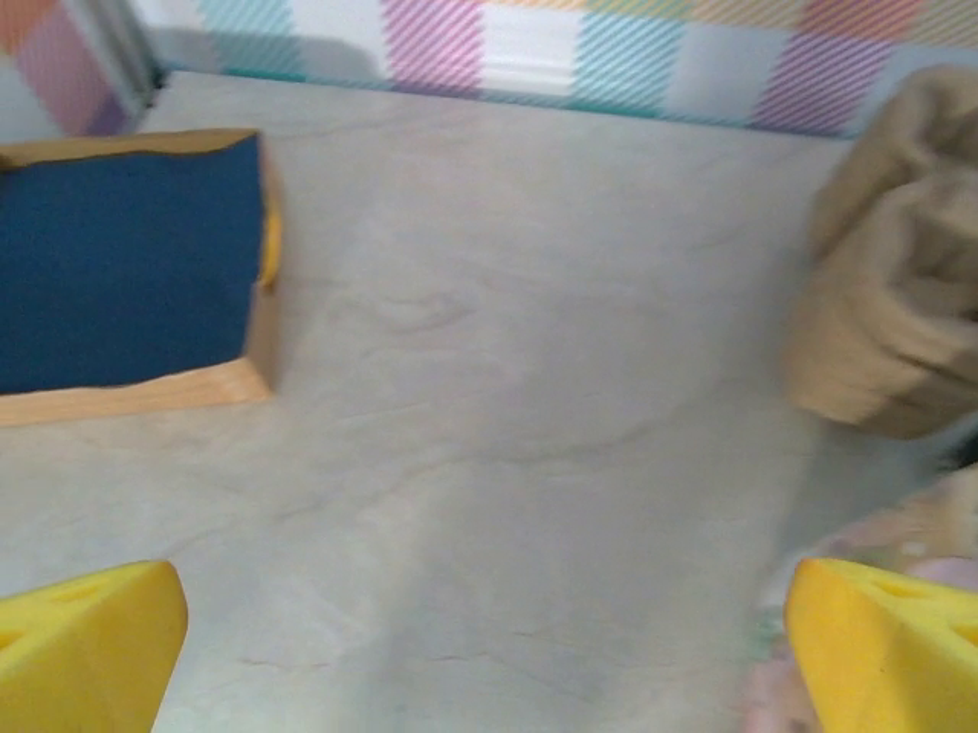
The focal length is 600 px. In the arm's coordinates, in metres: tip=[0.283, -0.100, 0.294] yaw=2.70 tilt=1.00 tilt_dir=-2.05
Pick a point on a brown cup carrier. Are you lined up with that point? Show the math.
Brown cup carrier: at (894, 290)
Where the gripper would land, going straight down: (457, 691)
Offset right in the image ≈ 0.212 m
Offset up in the image ≈ 0.167 m
Image right, in the arm's axes = (cos(yaw), sin(yaw)) = (cos(2.70), sin(2.70)) = (-0.904, 0.427)
Image up, in the arm's axes = (-sin(yaw), cos(yaw)) = (-0.427, -0.904)
Move = offset right × image right + offset up × image up = 0.212 × (-0.904, 0.427) + 0.167 × (-0.427, -0.904) = (-0.263, -0.060) m
Goal = tip + move = (0.283, -0.100) + (-0.263, -0.060) = (0.020, -0.160) m
Distance to move = √((-0.263)² + (-0.060)²) = 0.270 m
Lined up (within 0.02 m)? 0.270 ≥ 0.02, so no
